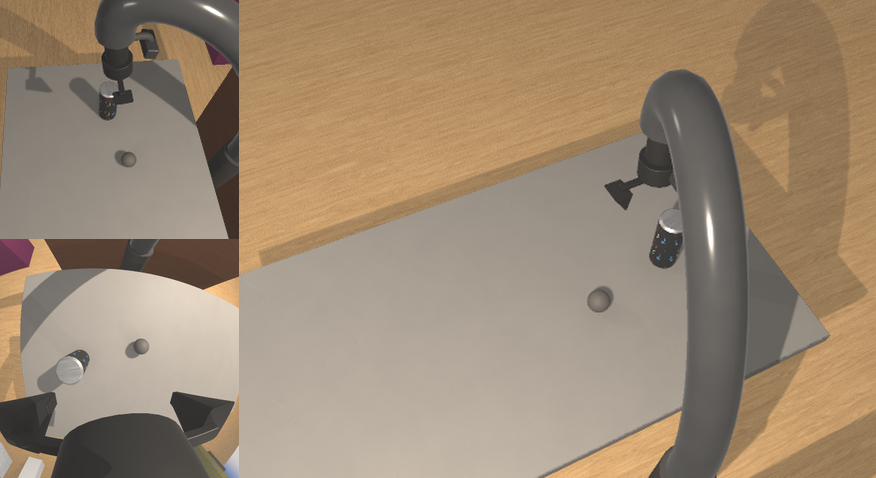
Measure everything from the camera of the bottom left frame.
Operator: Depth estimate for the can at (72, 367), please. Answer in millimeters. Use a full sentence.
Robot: The can at (72, 367) has a depth from the camera of 204 millimeters.
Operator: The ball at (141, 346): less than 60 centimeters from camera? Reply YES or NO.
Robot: YES
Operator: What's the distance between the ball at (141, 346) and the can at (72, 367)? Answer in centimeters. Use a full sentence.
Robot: The Euclidean distance from the ball at (141, 346) to the can at (72, 367) measures 17.9 centimeters.
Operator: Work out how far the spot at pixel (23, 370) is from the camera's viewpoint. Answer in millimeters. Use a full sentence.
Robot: Along the camera's viewing axis, the spot at pixel (23, 370) is 312 millimeters out.
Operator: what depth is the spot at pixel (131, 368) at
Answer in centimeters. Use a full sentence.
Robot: The spot at pixel (131, 368) appears at a camera distance of 36.1 centimeters.
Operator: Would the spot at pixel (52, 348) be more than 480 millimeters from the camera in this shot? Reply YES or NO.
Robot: NO
